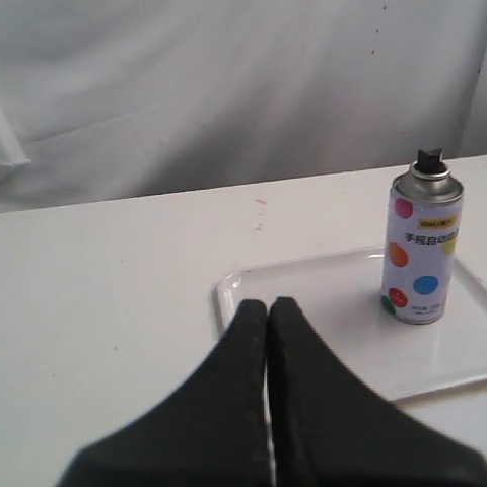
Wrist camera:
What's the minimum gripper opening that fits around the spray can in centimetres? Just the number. 6.1
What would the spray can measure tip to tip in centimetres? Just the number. 16.5
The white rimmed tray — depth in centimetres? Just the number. 45.4
